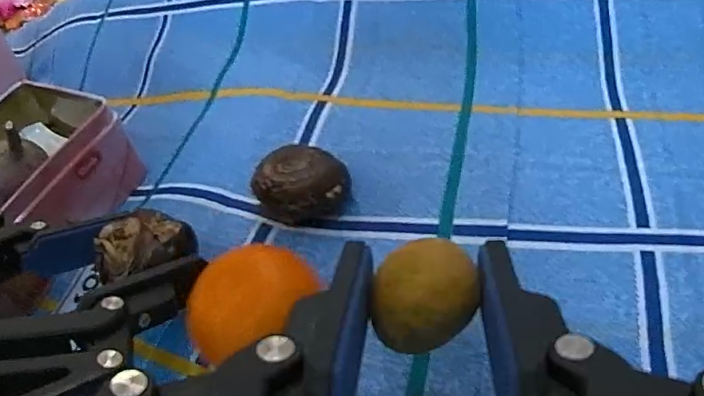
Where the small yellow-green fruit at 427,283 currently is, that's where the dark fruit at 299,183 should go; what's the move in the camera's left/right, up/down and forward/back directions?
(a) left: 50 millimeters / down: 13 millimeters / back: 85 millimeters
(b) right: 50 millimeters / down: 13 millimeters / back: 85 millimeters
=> (b) right: 50 millimeters / down: 13 millimeters / back: 85 millimeters
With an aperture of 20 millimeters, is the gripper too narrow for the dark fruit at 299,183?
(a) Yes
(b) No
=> (a) Yes
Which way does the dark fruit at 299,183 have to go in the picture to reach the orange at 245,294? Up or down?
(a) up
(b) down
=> (b) down
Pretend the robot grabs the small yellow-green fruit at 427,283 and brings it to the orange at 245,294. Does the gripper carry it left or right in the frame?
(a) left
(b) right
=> (a) left
